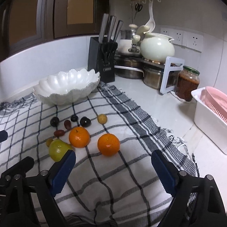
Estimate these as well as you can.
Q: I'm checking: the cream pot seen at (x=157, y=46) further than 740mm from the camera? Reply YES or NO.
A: NO.
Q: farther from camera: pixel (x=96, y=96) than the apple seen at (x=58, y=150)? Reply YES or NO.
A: YES.
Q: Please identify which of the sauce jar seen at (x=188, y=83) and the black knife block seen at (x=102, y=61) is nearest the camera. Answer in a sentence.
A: Between the sauce jar seen at (x=188, y=83) and the black knife block seen at (x=102, y=61), the lens is nearest to the sauce jar.
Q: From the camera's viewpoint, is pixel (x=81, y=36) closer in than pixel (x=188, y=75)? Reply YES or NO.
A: NO.
